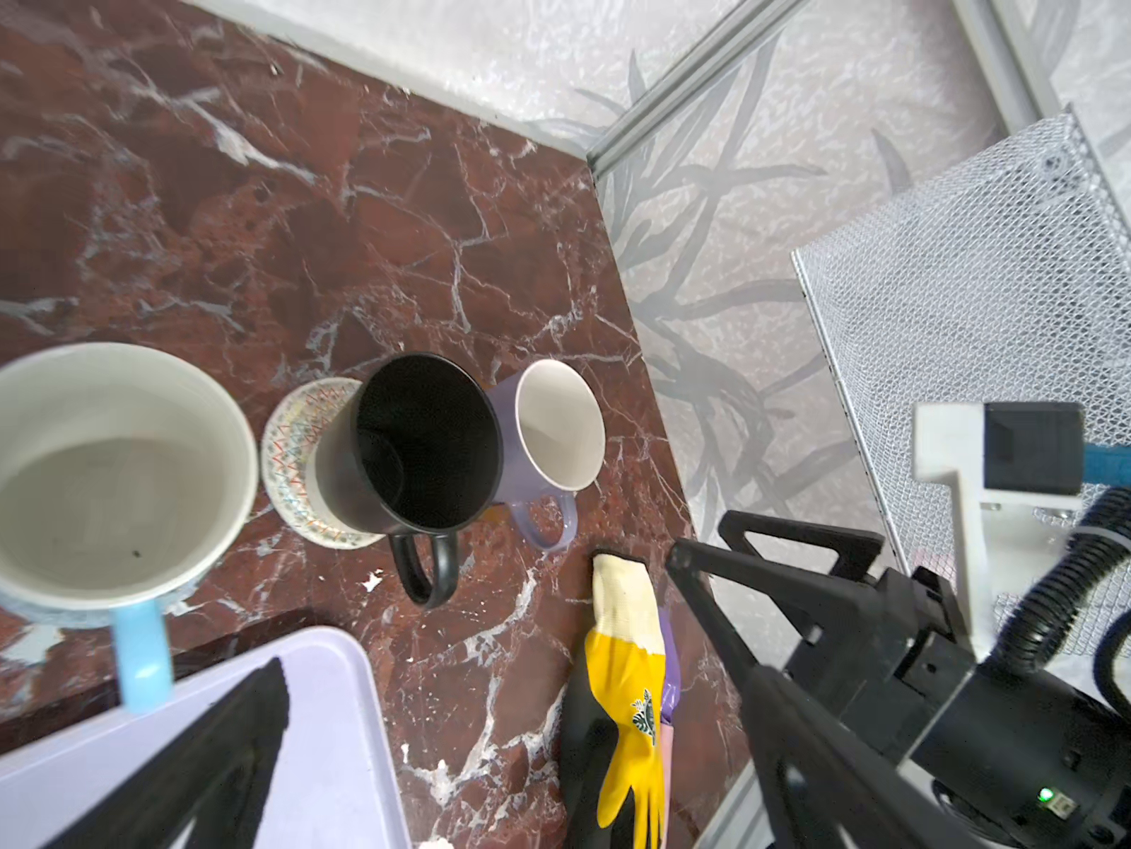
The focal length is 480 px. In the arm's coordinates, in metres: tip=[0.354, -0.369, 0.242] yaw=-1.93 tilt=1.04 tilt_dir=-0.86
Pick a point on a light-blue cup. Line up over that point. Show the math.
Light-blue cup: at (94, 452)
Spot straight below the gripper: (238, 659)
Gap right in the image ≈ -0.083 m
Gap up in the image ≈ 0.090 m
Image right, in the arm's axes = (cos(yaw), sin(yaw)) = (cos(-1.93), sin(-1.93)) = (-0.352, -0.936)
Image up, in the arm's axes = (-sin(yaw), cos(yaw)) = (0.936, -0.352)
Move = gap right × image right + gap up × image up = -0.083 × (-0.352, -0.936) + 0.090 × (0.936, -0.352) = (0.113, 0.046) m
Target = tip + move = (0.354, -0.369) + (0.113, 0.046) = (0.467, -0.323) m
Length of the move = √(0.113² + 0.046²) = 0.122 m
Lined up already (within 0.02 m)? 0.122 ≥ 0.02, so no
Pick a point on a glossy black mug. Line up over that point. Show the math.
Glossy black mug: at (405, 467)
Spot straight below the gripper: (238, 659)
Gap right in the image ≈ 0.076 m
Gap up in the image ≈ 0.110 m
Image right, in the arm's axes = (cos(yaw), sin(yaw)) = (cos(-1.93), sin(-1.93)) = (-0.352, -0.936)
Image up, in the arm's axes = (-sin(yaw), cos(yaw)) = (0.936, -0.352)
Move = gap right × image right + gap up × image up = 0.076 × (-0.352, -0.936) + 0.110 × (0.936, -0.352) = (0.076, -0.110) m
Target = tip + move = (0.354, -0.369) + (0.076, -0.110) = (0.430, -0.479) m
Length of the move = √(0.076² + (-0.110)²) = 0.134 m
Lined up already (within 0.02 m)? 0.134 ≥ 0.02, so no
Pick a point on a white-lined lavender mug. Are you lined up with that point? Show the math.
White-lined lavender mug: at (546, 405)
Spot straight below the gripper: (238, 659)
Gap right in the image ≈ 0.169 m
Gap up in the image ≈ 0.164 m
Image right, in the arm's axes = (cos(yaw), sin(yaw)) = (cos(-1.93), sin(-1.93)) = (-0.352, -0.936)
Image up, in the arm's axes = (-sin(yaw), cos(yaw)) = (0.936, -0.352)
Move = gap right × image right + gap up × image up = 0.169 × (-0.352, -0.936) + 0.164 × (0.936, -0.352) = (0.094, -0.216) m
Target = tip + move = (0.354, -0.369) + (0.094, -0.216) = (0.448, -0.585) m
Length of the move = √(0.094² + (-0.216)²) = 0.236 m
Lined up (within 0.02 m)? 0.236 ≥ 0.02, so no
